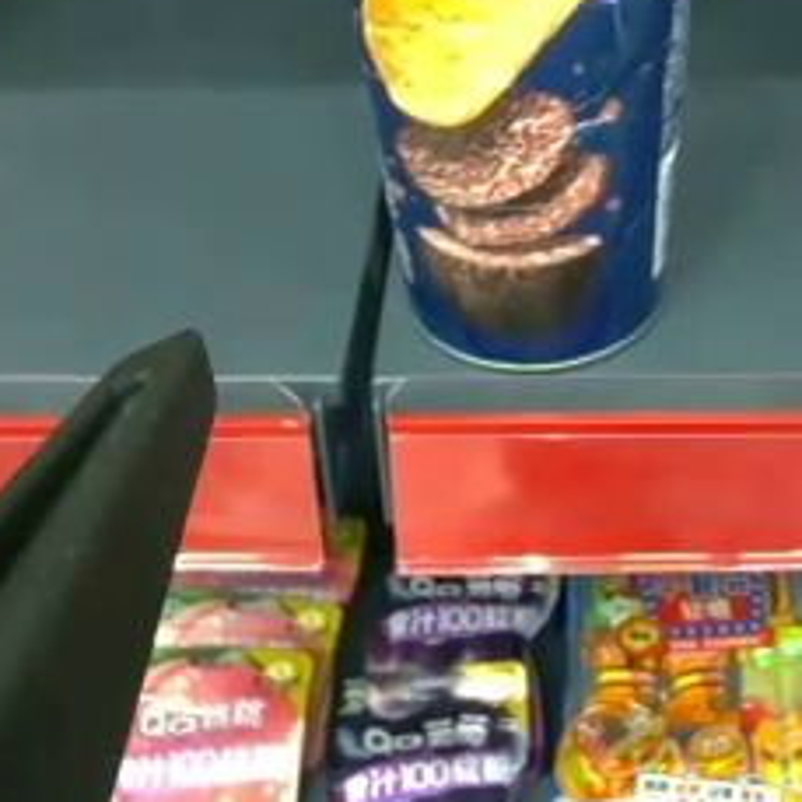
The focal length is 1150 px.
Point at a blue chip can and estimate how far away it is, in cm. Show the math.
Location: (509, 61)
Edge pixels: (369, 73), (681, 73)
Size in pixels = 681 − 369 = 312 px
Actual size ≈ 6.4 cm
Depth = focal length × actual size ÷ size in pixels = 1150 × 6.4 ÷ 312 = 23.6 cm
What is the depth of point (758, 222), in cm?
31.9
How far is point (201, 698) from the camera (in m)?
0.634
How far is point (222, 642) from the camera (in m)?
0.649
